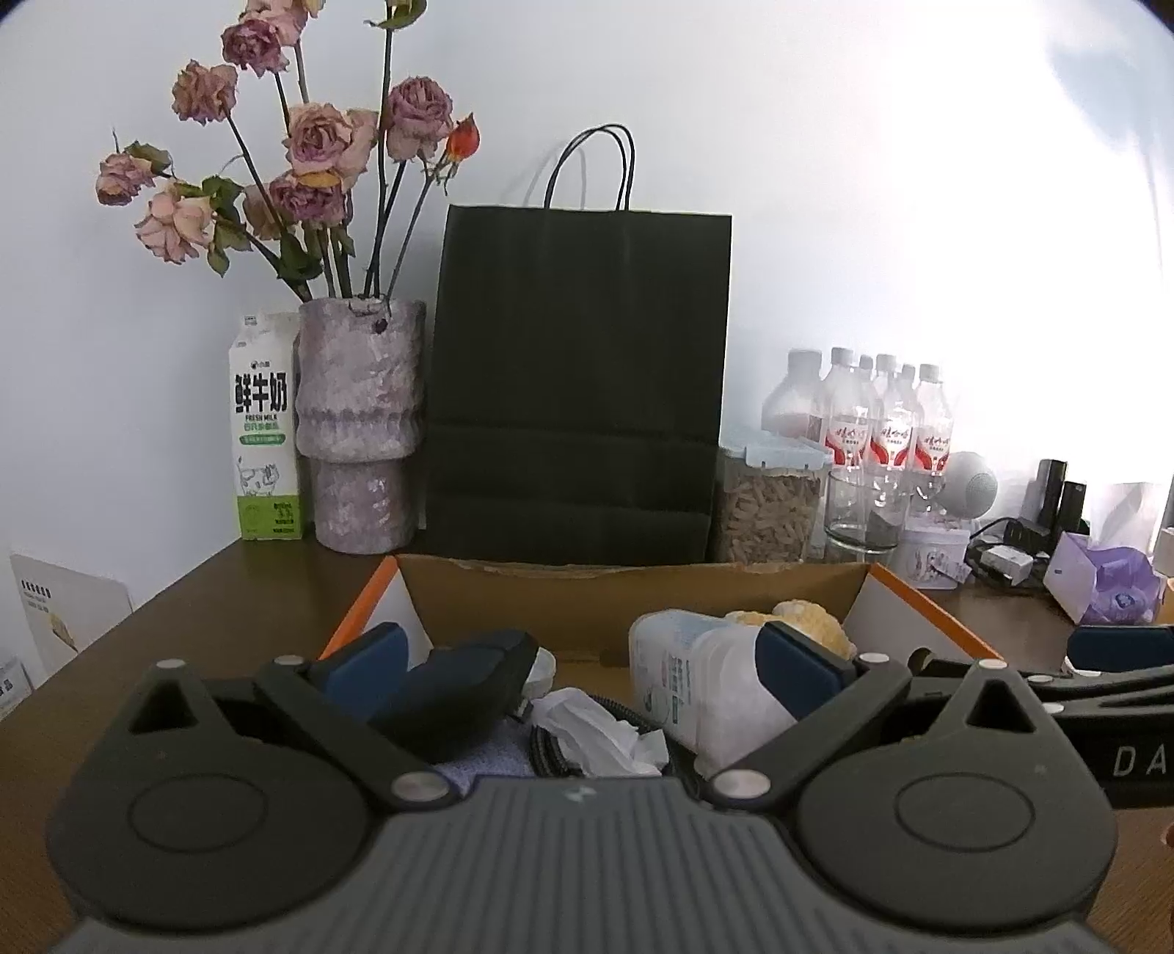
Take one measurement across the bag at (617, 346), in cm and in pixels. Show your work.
True size ≈ 24.8 cm
Endpoints: (435, 333), (723, 354)
Size in the image = √((723 − 435)² + (354 − 333)²) = 289 px
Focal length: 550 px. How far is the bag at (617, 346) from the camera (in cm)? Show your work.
Depth = focal length × true size / size in the image = 550 × 24.8 / 289 = 47.2 cm
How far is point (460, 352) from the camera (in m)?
0.456
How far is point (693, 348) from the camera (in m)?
0.443
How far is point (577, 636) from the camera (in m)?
0.346
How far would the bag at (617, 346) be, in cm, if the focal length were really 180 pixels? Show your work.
Depth = focal length × true size / size in the image = 180 × 24.8 / 289 = 15.4 cm
